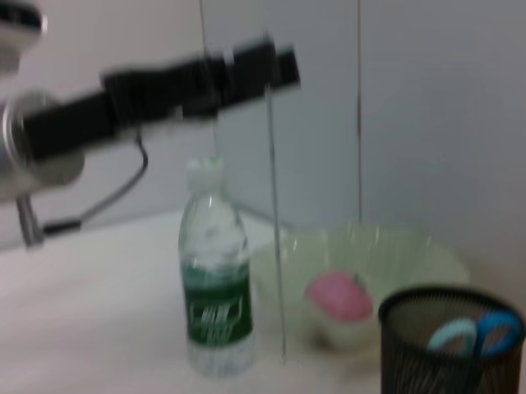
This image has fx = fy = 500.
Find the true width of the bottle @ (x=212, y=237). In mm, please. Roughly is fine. 56 millimetres
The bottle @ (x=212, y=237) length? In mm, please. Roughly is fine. 185 millimetres
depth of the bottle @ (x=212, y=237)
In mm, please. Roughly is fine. 399 millimetres
